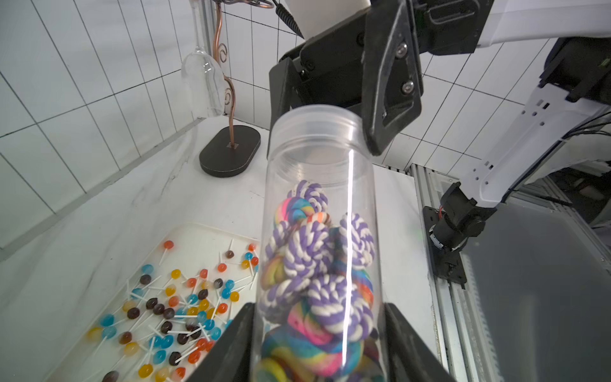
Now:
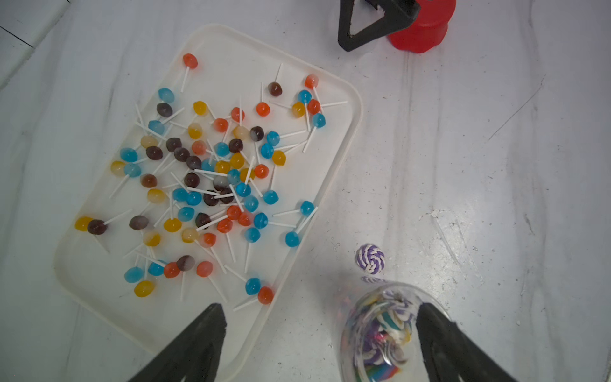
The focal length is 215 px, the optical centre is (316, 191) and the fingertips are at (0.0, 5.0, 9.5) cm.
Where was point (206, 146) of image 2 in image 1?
[179, 299]
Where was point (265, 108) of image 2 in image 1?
[224, 266]
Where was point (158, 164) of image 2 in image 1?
[134, 322]
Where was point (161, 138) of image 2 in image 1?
[142, 300]
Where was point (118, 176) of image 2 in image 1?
[93, 341]
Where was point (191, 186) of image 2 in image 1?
[166, 332]
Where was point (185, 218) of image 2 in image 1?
[159, 361]
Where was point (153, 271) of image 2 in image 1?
out of view
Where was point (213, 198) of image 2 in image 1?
[185, 336]
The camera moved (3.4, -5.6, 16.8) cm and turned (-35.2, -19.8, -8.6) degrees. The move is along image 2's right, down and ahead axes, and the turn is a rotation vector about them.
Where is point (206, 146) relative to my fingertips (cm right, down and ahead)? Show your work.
In image 1: (179, 299)
Lens distortion: small
Without the rotation = (179, 299) rotated by (35.2, 19.8, 8.6) degrees = (272, 141)
Shift in x = 272 - 206 = 66 px
Pixels from centre = 272 - 316 = -44 px
Depth = (focal length * move right - pixels from centre * move ahead) / shift = (215 * 3.4 - (-44) * 16.8) / 66 = (731 - (-739.2)) / 66 = 1470.2 / 66 = 22.3 cm
Right of the camera ≈ -11.5 cm
Down from the camera ≈ -4.4 cm
Offset = (right, down, depth) - fingertips = (-11.5, -4.4, 22.3) - (0.0, 5.0, 9.5) = (-11.5, -9.4, 12.8) cm
Is that point where the fingertips would close? no
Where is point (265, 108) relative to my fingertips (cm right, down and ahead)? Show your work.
In image 1: (224, 266)
Lens distortion: small
Without the rotation = (224, 266) rotated by (35.2, 19.8, 8.6) degrees = (306, 120)
Shift in x = 306 - 265 = 41 px
Pixels from centre = 306 - 316 = -10 px
Depth = (focal length * move right - pixels from centre * move ahead) / shift = (215 * 3.4 - (-10) * 16.8) / 41 = (731 - (-168)) / 41 = 899 / 41 = 21.9 cm
Right of the camera ≈ -5.2 cm
Down from the camera ≈ -8.0 cm
Offset = (right, down, depth) - fingertips = (-5.2, -8.0, 21.9) - (0.0, 5.0, 9.5) = (-5.2, -13.0, 12.4) cm
Is that point where the fingertips would close? no
